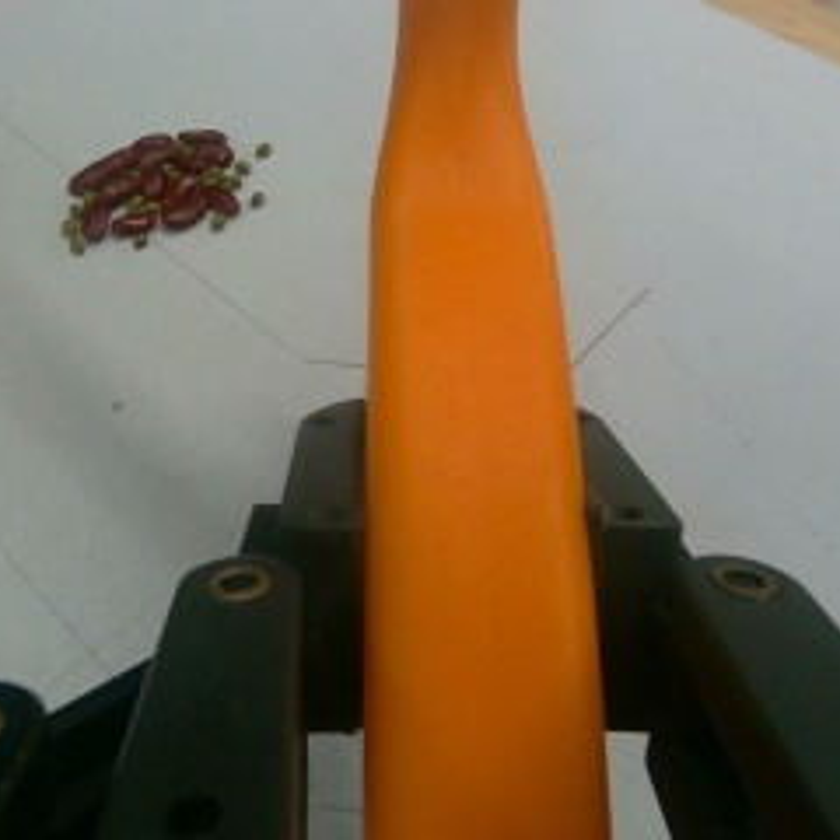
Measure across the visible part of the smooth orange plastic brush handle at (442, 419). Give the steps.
Actual size ≈ 2.2 cm
Opposite edges: (369, 419), (572, 419)
Size in pixels = 572 − 369 = 203 px
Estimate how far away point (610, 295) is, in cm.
24.9
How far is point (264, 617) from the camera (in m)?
0.067
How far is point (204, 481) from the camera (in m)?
0.197
